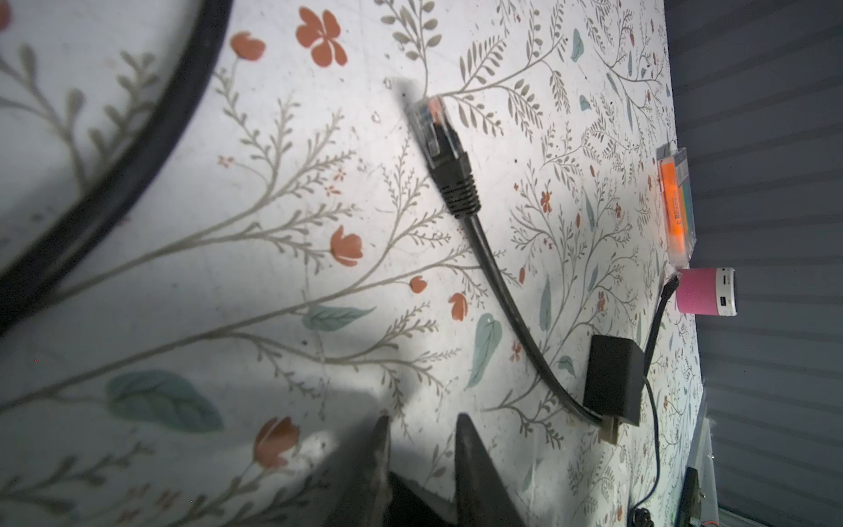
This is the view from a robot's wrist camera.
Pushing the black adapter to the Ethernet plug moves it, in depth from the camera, closer
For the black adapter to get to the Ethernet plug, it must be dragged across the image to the left.
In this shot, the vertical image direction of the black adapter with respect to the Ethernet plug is down.
